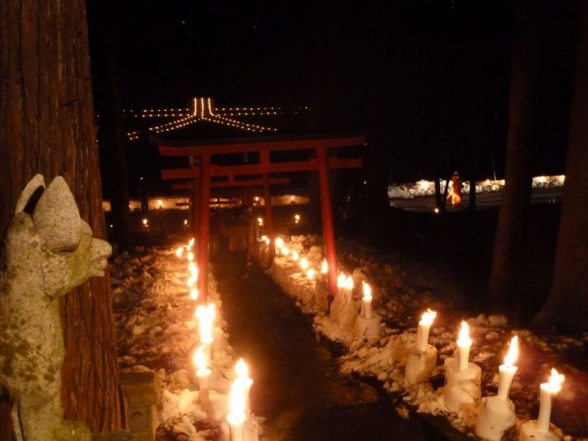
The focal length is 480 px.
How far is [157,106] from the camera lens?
2666cm

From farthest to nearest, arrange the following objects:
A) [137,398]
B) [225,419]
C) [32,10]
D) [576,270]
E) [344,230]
[344,230], [576,270], [225,419], [137,398], [32,10]

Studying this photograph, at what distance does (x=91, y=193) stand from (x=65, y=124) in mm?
441

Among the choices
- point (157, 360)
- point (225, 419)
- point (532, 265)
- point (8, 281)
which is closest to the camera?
point (8, 281)

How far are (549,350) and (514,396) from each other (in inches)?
59.2

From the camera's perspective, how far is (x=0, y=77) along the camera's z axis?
2621 millimetres

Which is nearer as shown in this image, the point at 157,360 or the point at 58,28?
the point at 58,28

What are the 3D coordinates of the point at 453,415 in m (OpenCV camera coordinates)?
(1.51, 1.84, 4.54)

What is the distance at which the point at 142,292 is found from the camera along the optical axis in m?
9.00

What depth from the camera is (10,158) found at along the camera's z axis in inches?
105

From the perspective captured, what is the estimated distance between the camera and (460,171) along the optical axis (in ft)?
71.9

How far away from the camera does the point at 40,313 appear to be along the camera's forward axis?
6.32 ft

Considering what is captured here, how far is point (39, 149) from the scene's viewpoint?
2.75m

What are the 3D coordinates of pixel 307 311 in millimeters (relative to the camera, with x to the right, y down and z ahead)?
(242, 1653, 8828)

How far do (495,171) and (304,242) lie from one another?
10343 millimetres

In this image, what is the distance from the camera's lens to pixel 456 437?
420 centimetres

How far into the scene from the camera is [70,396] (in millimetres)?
2987

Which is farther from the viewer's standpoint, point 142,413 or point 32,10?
point 142,413

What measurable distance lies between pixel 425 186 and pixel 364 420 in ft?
126

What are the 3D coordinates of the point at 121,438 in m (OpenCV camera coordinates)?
(-0.95, 1.20, 2.68)

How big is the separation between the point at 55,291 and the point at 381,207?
14670 mm

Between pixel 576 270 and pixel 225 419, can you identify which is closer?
pixel 225 419

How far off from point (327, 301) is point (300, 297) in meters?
1.05
